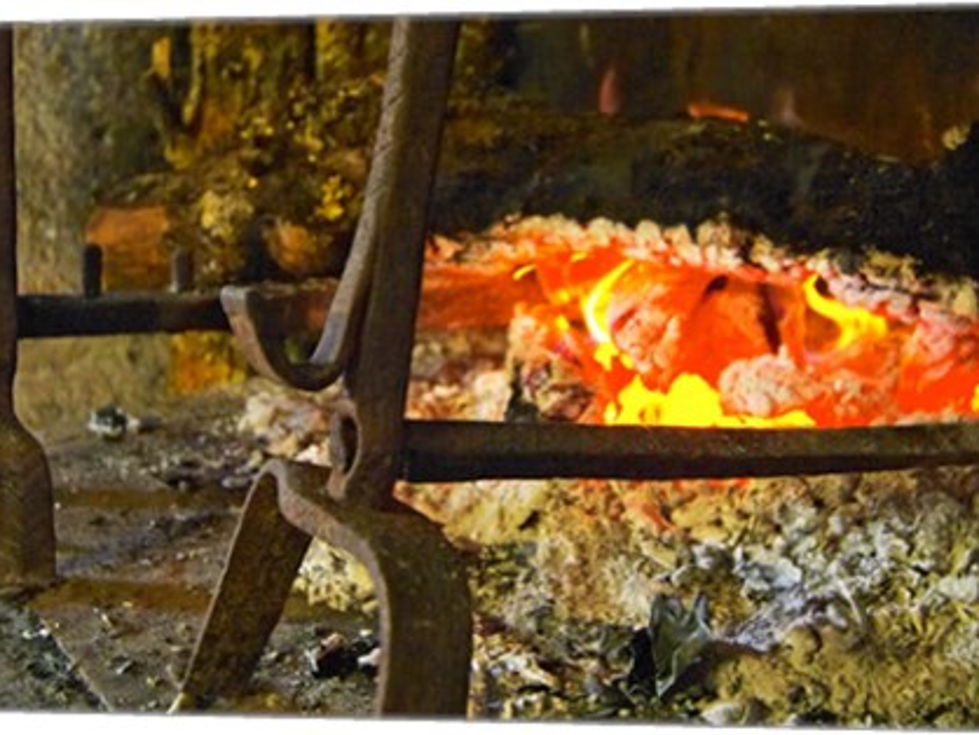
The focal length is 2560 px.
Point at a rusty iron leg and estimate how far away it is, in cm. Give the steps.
Position in the image: (396, 586)
Opposite edges: (228, 567), (469, 626)
Span in the image = sqrt((469 - 228)**2 + (626 - 567)**2) = 248 px
Real span ~ 11.6 cm
Distance from the camera = focal length * real span / span in the image = 2560 * 11.6 / 248 = 119.7 cm
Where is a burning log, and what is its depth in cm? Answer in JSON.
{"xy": [600, 186], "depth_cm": 162.5}
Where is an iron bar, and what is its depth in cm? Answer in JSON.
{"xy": [696, 448], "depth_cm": 132.8}
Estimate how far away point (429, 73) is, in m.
1.240
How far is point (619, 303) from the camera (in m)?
1.632
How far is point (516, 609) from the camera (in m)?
1.497
